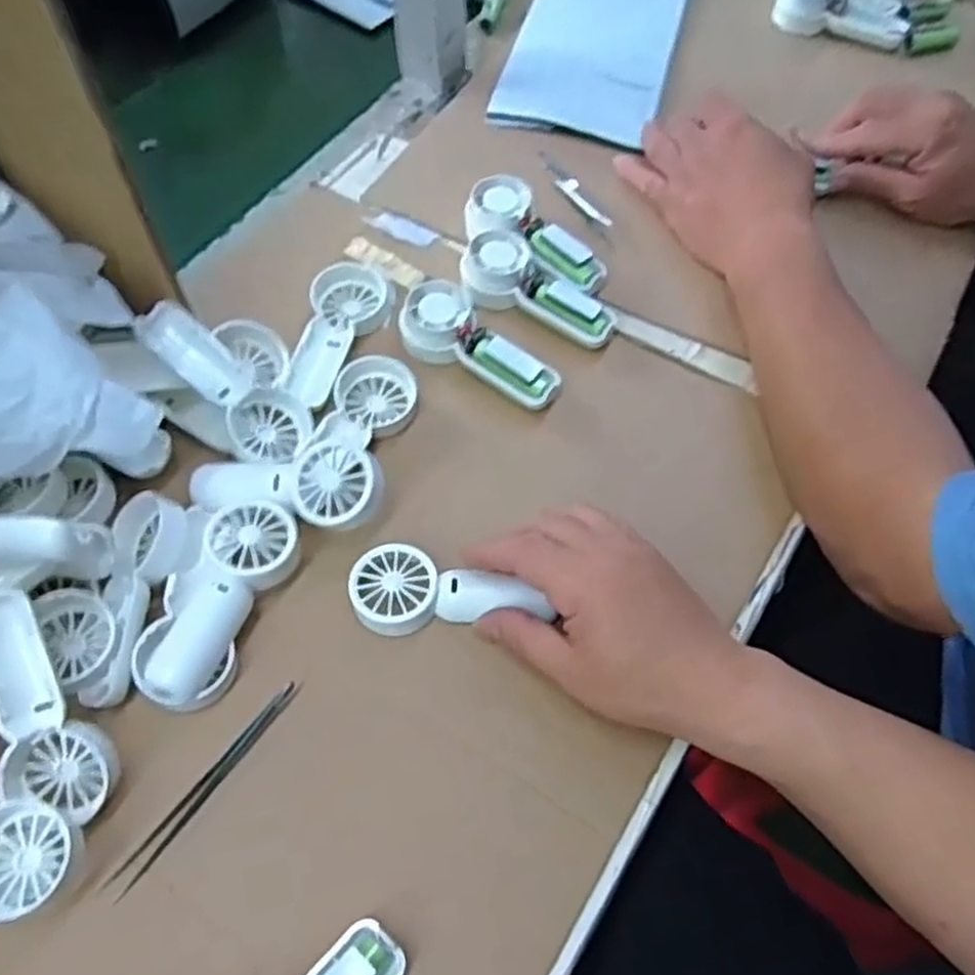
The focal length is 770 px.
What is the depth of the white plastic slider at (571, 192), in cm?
56.6
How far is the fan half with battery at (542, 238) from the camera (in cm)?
52.9
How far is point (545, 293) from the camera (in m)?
0.49
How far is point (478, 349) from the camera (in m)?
0.47
